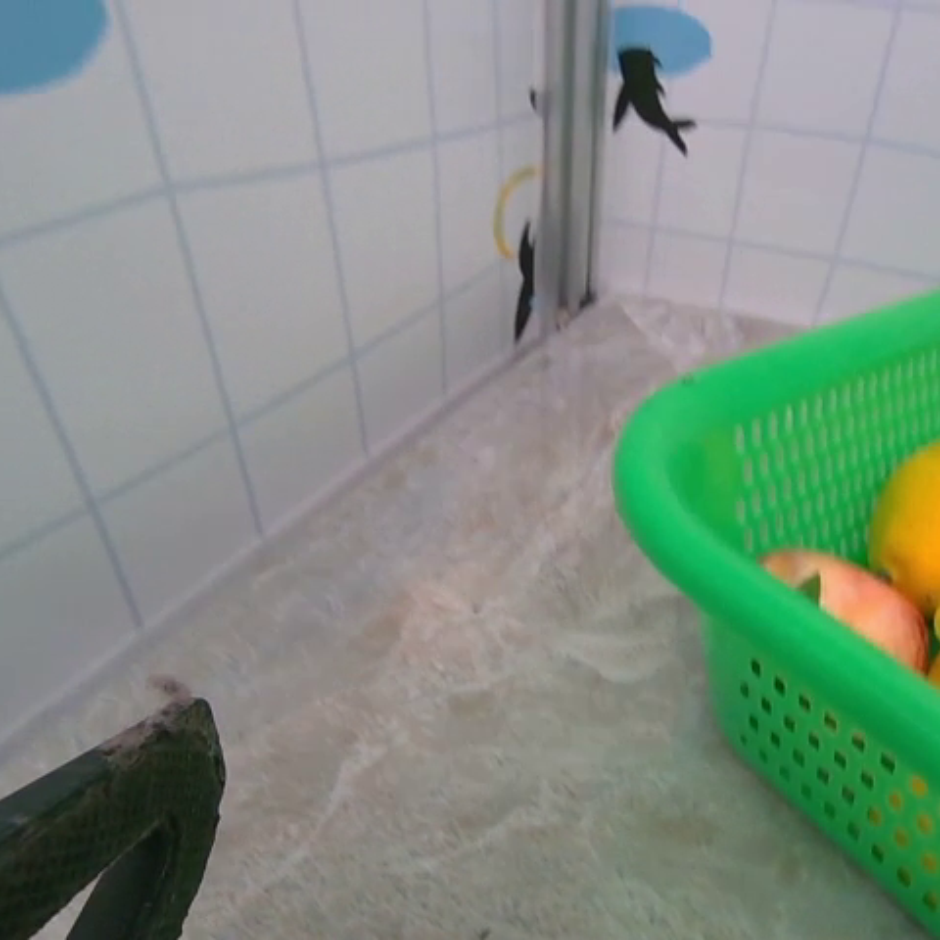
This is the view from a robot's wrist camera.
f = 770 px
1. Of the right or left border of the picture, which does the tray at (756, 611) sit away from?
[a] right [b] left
b
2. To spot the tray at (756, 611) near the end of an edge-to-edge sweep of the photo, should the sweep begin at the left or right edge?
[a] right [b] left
b
